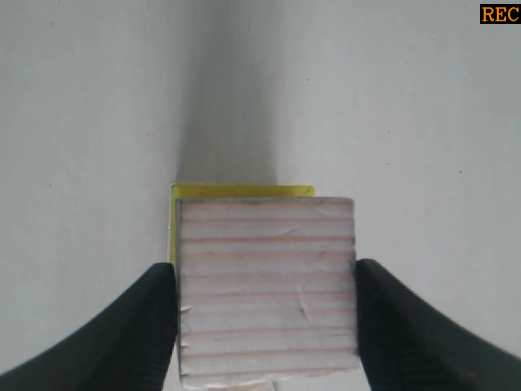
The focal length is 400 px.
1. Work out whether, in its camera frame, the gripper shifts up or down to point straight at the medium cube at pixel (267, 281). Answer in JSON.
{"answer": "up"}
